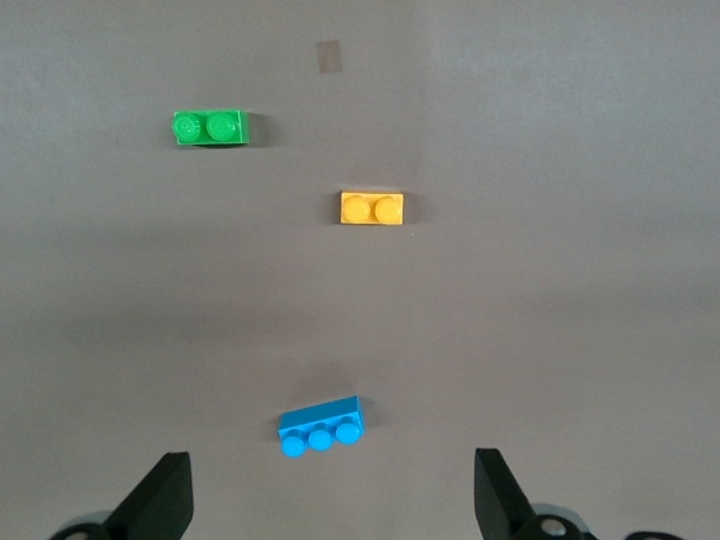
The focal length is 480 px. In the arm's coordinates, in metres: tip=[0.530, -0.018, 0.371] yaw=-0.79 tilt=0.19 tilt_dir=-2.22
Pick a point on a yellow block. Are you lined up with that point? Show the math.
Yellow block: at (372, 209)
Spot straight below the gripper: (346, 240)
Offset right in the picture ≈ 0.028 m
Offset up in the picture ≈ 0.035 m
Picture right, in the arm's axes = (cos(yaw), sin(yaw)) = (cos(-0.79), sin(-0.79)) = (0.704, -0.710)
Picture up, in the arm's axes = (-sin(yaw), cos(yaw)) = (0.710, 0.704)
Move = offset right × picture right + offset up × picture up = 0.028 × (0.704, -0.710) + 0.035 × (0.710, 0.704) = (0.045, 0.005) m
Target = tip + move = (0.530, -0.018) + (0.045, 0.005) = (0.575, -0.013) m
Distance to move = √(0.045² + 0.005²) = 0.045 m
Lined up (within 0.02 m)? 0.045 ≥ 0.02, so no
